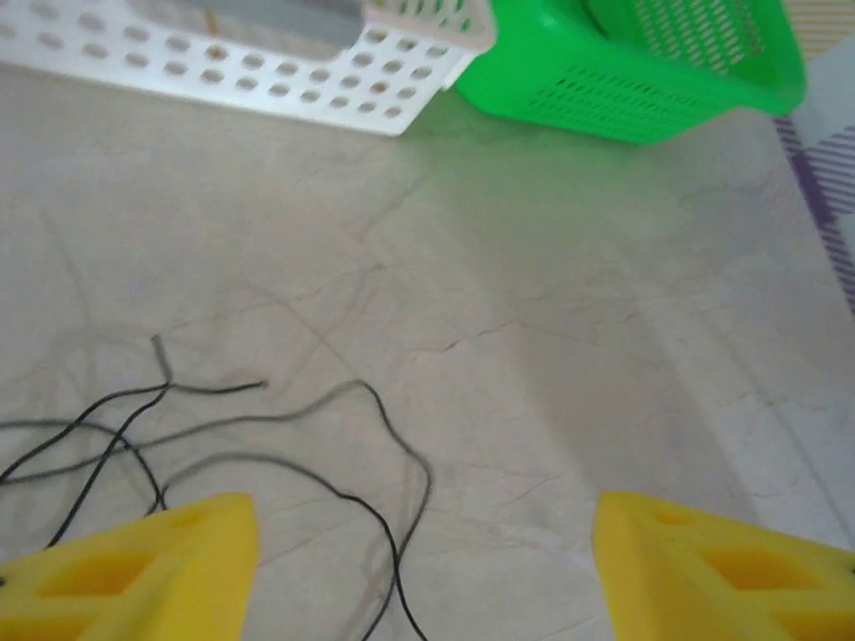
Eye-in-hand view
What forward distance along the gripper's pointing direction separates the fingertips from the green basket at (624, 70) in centimetres?
21.9 centimetres
what correction lines the end effector up with the green basket at (624, 70)? horizontal and vertical
Report lengths in centimetres.
right by 10.1 centimetres; up by 7.2 centimetres
Going by the picture from the wrist, should the gripper shift up or shift down to point at the white basket at (152, 46)?
up
how much do we shift the wrist sideways to center the fingers on the white basket at (152, 46)
Report lengths in centimetres.
left by 10.7 centimetres
What advance is still needed to bring the fingertips level with the white basket at (152, 46) in centimetres?
16.7 centimetres
